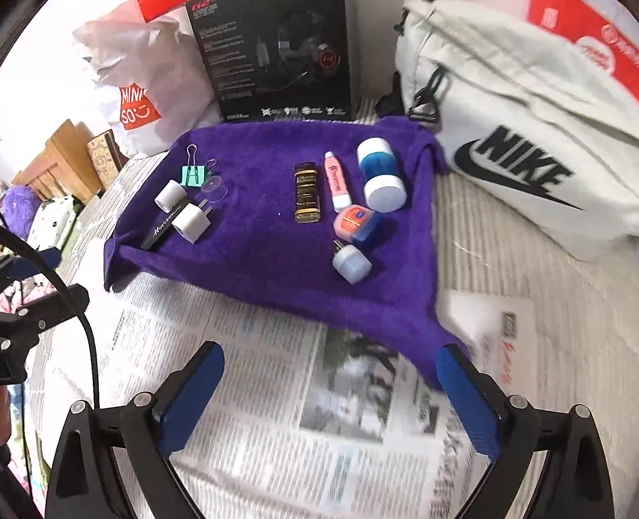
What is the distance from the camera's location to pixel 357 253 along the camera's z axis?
0.20m

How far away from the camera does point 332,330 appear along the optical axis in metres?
0.19

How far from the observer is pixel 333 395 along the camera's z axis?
0.555 feet

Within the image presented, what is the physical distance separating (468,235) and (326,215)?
0.453 feet

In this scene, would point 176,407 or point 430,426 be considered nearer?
point 176,407

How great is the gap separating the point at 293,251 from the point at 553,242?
279 millimetres

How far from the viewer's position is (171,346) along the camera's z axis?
0.20m

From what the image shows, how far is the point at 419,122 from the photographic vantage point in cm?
23.8

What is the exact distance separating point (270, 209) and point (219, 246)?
6.2 cm

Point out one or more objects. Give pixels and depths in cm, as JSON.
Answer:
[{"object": "small pale plug", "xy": [350, 261], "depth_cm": 19.3}, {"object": "blue-white bottle", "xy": [380, 173], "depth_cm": 22.0}, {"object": "dark Grand Reserve tube", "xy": [307, 193], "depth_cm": 25.0}, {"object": "white charger", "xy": [191, 221], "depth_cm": 23.5}, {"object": "booklet", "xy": [504, 334], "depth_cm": 16.2}, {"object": "white Nike bag", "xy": [530, 151], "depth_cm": 16.1}]

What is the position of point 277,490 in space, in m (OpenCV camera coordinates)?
(-0.032, 0.162, 0.131)

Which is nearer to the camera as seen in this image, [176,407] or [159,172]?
[176,407]

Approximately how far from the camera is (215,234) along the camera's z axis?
25.3cm

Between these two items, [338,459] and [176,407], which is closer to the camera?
[176,407]

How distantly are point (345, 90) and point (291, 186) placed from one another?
0.16 m

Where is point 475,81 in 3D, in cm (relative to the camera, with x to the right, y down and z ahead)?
(14.0, -16.7, 17.0)

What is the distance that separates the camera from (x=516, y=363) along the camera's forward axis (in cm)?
14.8

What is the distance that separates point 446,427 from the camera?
142 mm
